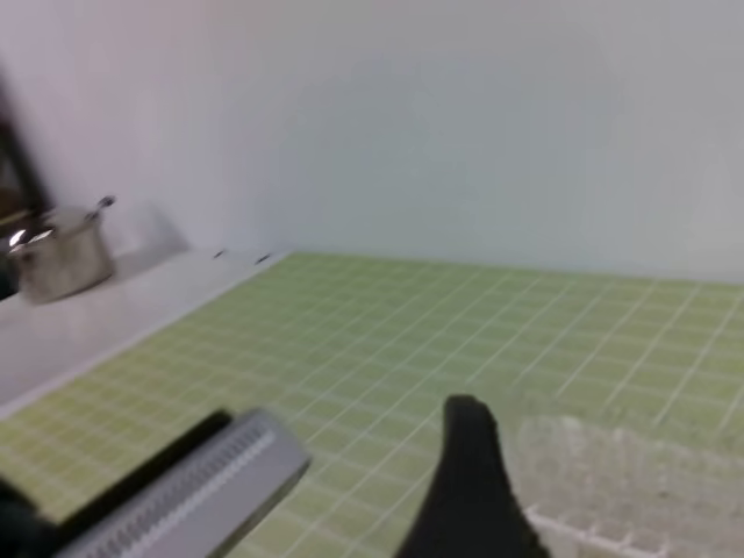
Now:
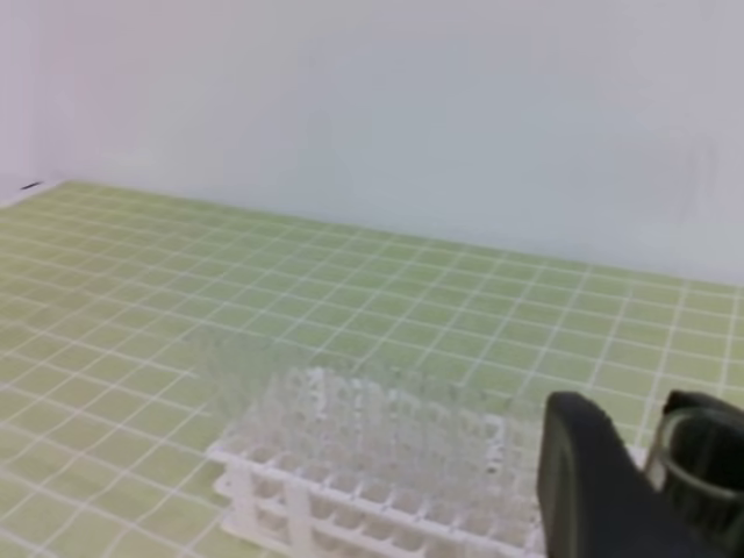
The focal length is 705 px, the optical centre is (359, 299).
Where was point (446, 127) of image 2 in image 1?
[668, 162]
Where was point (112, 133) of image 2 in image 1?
[332, 205]
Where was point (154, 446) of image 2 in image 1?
[405, 494]
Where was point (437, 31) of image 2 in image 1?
[651, 69]
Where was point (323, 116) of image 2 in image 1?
[533, 167]
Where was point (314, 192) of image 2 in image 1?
[527, 241]
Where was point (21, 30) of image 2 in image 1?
[252, 125]
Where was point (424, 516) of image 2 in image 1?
out of view
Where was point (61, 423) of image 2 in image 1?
[319, 472]
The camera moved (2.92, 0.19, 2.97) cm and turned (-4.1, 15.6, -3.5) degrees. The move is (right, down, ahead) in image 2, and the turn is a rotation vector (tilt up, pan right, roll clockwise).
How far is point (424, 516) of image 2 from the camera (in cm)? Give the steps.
In image 1: out of view, so can't triangulate
Depth by eye ≈ 38.7 cm
